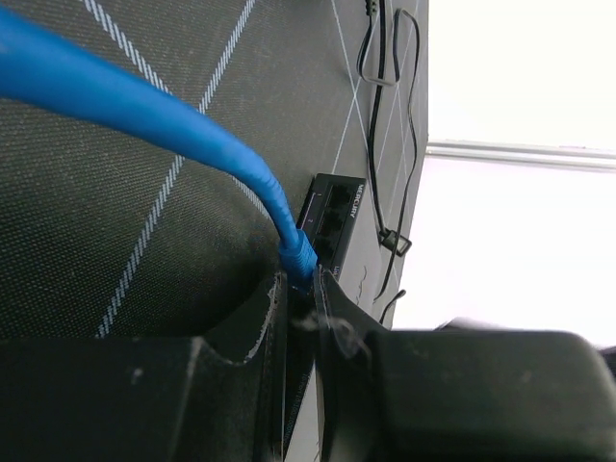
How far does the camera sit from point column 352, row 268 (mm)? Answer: Approx. 177 mm.
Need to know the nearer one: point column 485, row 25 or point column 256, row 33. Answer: Point column 256, row 33.
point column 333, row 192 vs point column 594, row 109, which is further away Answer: Point column 594, row 109.
